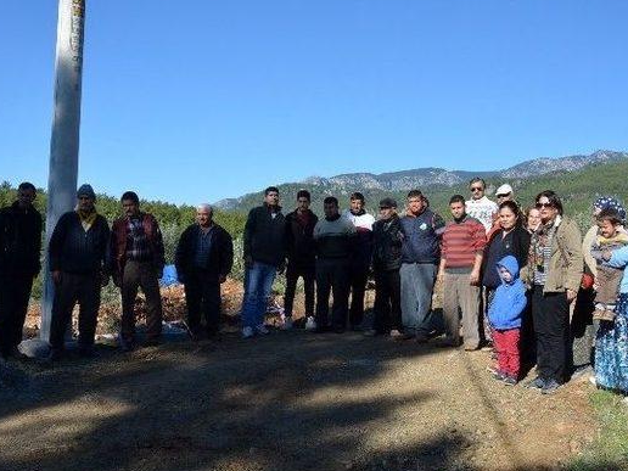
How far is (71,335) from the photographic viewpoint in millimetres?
8856

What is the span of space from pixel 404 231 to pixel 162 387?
10.8 feet

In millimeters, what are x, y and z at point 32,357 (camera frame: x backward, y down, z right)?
(-8129, 1345, -3113)

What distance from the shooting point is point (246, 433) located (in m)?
5.60

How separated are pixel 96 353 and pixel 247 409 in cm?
303

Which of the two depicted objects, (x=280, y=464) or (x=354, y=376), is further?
(x=354, y=376)

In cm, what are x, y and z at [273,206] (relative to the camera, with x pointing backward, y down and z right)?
(-914, -36, -51)

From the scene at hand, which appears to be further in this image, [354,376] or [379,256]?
[379,256]

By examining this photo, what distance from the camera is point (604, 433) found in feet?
16.4

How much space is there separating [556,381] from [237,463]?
9.29 feet

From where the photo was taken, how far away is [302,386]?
6.74 m

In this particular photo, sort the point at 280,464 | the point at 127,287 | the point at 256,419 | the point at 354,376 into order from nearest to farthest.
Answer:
the point at 280,464
the point at 256,419
the point at 354,376
the point at 127,287

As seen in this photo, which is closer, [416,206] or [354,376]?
[354,376]

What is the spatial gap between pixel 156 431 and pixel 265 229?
3878 mm

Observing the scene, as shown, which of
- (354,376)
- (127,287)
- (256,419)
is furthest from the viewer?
(127,287)

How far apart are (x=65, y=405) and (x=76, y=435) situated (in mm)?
777

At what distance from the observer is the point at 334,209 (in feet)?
29.5

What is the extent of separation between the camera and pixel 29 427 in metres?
5.84

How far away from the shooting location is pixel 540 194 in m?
6.52

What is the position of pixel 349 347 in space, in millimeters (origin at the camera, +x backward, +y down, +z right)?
(-8272, 1260, 404)

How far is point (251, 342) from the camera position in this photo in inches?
348

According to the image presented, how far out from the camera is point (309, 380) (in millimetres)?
6917

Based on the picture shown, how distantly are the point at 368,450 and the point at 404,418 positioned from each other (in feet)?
2.36
